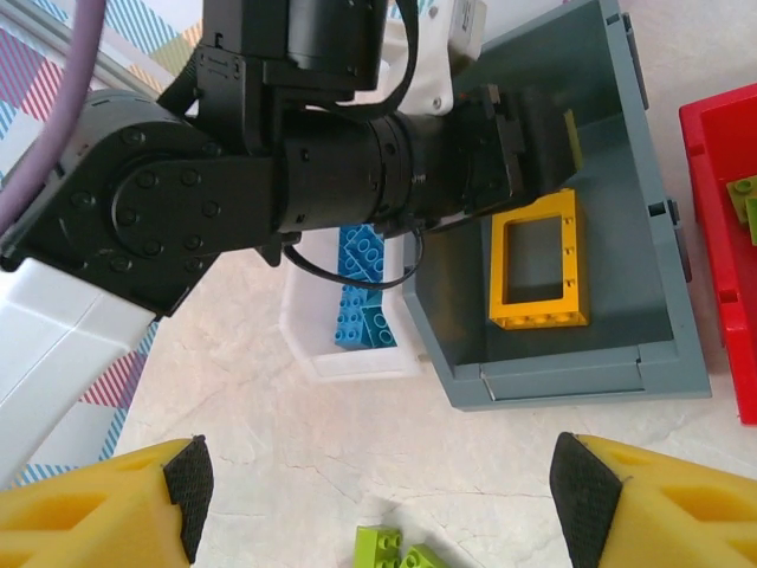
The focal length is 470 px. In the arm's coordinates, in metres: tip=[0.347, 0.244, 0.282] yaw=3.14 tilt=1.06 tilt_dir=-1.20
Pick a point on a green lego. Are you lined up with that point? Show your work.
Green lego: pixel (376, 543)
Spot straight below the gripper: (615, 508)
Offset right in the picture ≈ -0.162 m
Offset up in the picture ≈ -0.019 m
Picture right, in the arm's axes = (cos(yaw), sin(yaw)) = (cos(3.14), sin(3.14)) = (-1.000, 0.002)
Picture up, in the arm's axes = (-sin(yaw), cos(yaw)) = (-0.002, -1.000)
Move = offset right × picture right + offset up × picture up = -0.162 × (-1.000, 0.002) + (-0.019) × (-0.002, -1.000) = (0.162, 0.019) m
Goal = tip + move = (0.347, 0.244) + (0.162, 0.019) = (0.509, 0.263) m
Length of the move = √(0.162² + 0.019²) = 0.163 m
Lined up (within 0.02 m)? 0.163 ≥ 0.02, so no
